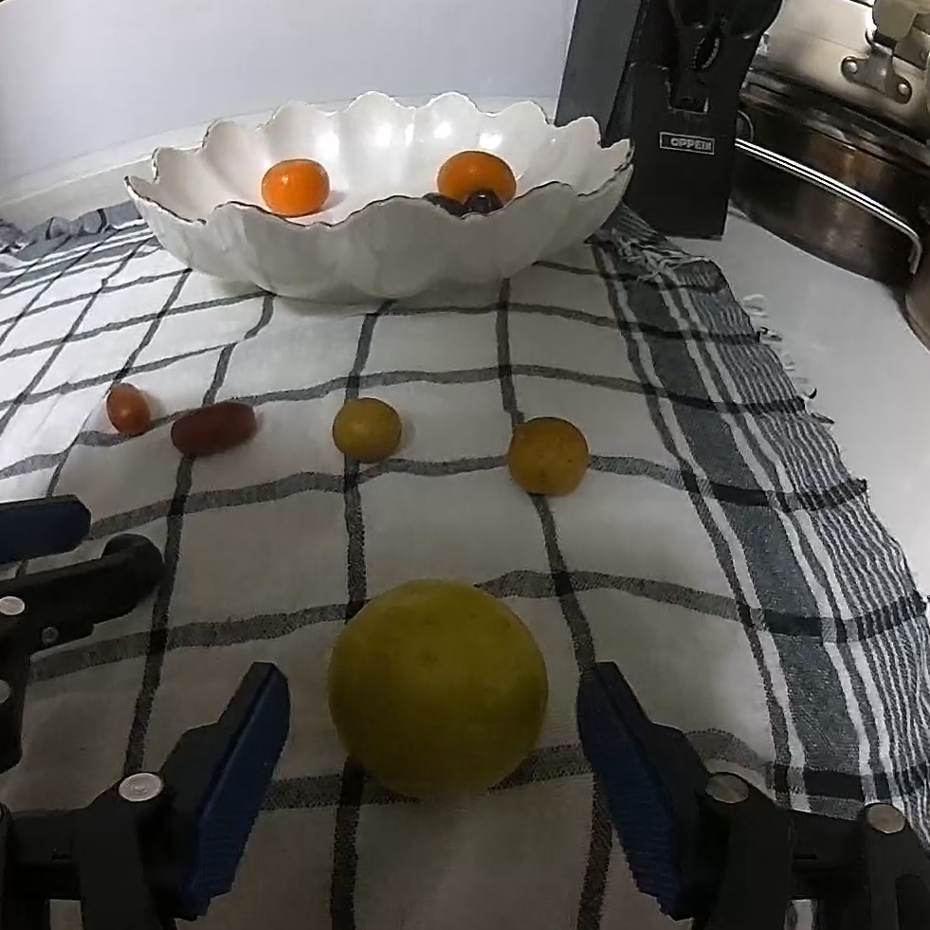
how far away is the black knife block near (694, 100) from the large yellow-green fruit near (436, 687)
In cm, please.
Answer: roughly 37.9 centimetres
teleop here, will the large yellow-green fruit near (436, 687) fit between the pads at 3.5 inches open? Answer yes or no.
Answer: yes
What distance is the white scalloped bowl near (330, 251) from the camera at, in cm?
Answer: roughly 21.1 centimetres
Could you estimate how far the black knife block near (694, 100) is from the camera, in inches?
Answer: roughly 10.8 inches
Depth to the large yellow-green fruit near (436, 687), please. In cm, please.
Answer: roughly 10.4 centimetres
